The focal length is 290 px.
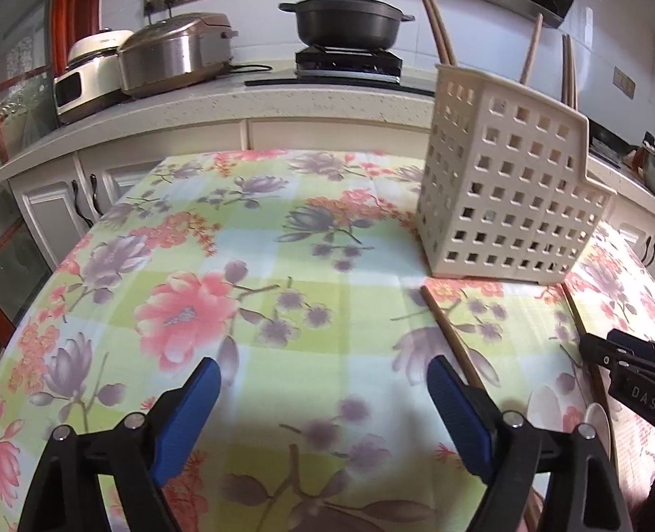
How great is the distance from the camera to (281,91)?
1.081 feet

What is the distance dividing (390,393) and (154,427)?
116 millimetres

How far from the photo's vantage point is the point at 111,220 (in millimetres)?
266

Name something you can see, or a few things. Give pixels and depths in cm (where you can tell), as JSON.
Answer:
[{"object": "white spoon", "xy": [597, 426]}, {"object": "black lidded pot", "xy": [347, 21]}, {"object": "table", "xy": [277, 275], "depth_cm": 20.5}, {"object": "cream perforated utensil caddy", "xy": [509, 194], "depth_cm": 15.5}]

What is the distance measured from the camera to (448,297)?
195mm

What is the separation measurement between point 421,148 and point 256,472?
42.2 cm

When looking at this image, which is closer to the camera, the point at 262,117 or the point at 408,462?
the point at 408,462

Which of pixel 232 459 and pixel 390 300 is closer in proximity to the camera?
pixel 232 459

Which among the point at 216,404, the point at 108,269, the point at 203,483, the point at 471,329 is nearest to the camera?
the point at 203,483

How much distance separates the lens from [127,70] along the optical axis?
43.5cm

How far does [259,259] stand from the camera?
21.7 centimetres

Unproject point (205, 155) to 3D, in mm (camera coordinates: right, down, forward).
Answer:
(-186, -173, 398)

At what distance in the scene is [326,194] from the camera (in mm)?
298

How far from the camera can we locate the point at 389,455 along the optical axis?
0.115 m

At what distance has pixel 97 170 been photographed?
0.420 metres

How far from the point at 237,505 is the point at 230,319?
11.1 centimetres

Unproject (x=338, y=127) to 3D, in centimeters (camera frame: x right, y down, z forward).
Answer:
(1.6, -19.3, 37.5)

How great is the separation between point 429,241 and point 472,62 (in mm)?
911
